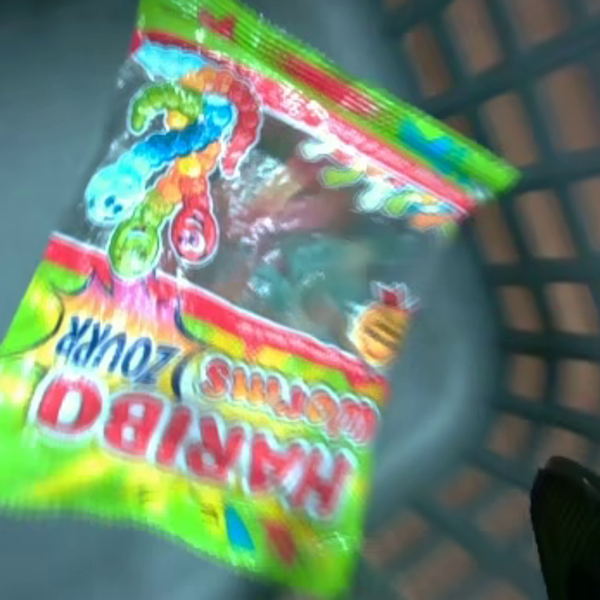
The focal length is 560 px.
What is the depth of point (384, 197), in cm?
20.0
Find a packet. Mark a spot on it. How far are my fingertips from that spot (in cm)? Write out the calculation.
Where the fingertips would meet: pixel (251, 488), depth ≈ 9.5 cm
Packet: pixel (173, 410), depth ≈ 17.9 cm
Ahead = object depth - fingertip depth = 17.9 - 9.5 = 8.4 cm
Right of the fingertips ≈ -2.6 cm
Down from the fingertips ≈ 0.5 cm
Total distance = sqrt(ahead^2 + right^2 + down^2) = sqrt(8.4^2 + (-2.6)^2 + 0.5^2) = 8.8 cm
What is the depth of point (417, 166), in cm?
20.3
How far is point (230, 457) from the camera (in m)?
0.183
